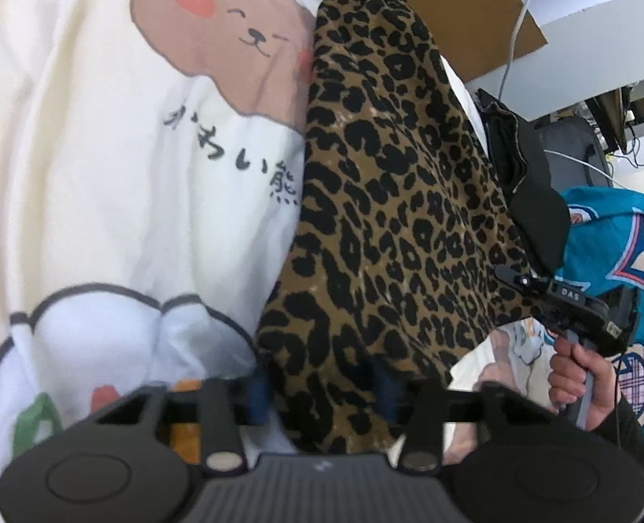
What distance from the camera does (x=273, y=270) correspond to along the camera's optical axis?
16.7 centimetres

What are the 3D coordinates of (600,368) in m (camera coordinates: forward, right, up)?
(0.258, 0.305, -0.109)

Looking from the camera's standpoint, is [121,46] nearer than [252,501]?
No

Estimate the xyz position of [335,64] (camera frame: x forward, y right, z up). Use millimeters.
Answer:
(214, 10, 144)

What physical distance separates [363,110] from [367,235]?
8.8 cm

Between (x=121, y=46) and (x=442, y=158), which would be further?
(x=442, y=158)

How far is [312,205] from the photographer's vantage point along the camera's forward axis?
6.97 inches

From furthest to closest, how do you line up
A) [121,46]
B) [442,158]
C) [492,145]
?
1. [492,145]
2. [442,158]
3. [121,46]

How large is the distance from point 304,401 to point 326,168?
0.126 m

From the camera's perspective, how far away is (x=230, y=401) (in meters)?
0.081

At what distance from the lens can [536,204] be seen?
43.1 cm

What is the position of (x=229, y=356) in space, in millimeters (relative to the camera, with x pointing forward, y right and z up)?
(137, -40, -40)

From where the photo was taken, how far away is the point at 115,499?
0.127 ft

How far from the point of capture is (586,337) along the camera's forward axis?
279 mm

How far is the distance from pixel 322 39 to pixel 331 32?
0.055 feet

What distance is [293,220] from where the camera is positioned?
183 millimetres

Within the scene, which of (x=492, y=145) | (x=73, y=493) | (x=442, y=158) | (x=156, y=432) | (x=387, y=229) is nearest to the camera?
(x=73, y=493)

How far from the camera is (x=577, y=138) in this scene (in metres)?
0.786

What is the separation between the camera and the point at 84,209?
0.350 ft

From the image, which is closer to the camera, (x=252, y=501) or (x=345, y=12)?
(x=252, y=501)

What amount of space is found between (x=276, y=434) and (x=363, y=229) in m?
0.122

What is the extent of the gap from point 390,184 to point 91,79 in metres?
0.193

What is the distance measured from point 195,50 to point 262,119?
6.4 cm
